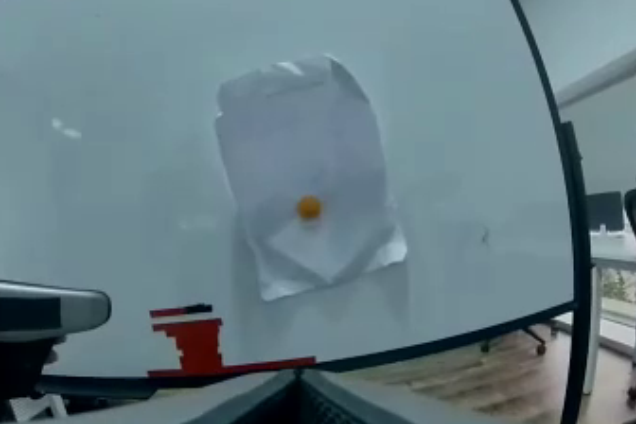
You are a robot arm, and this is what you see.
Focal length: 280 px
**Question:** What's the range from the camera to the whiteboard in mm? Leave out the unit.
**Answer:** 378

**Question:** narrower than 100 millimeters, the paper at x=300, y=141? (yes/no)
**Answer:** No

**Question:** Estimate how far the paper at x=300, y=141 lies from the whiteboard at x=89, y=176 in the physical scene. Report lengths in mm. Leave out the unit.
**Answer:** 324

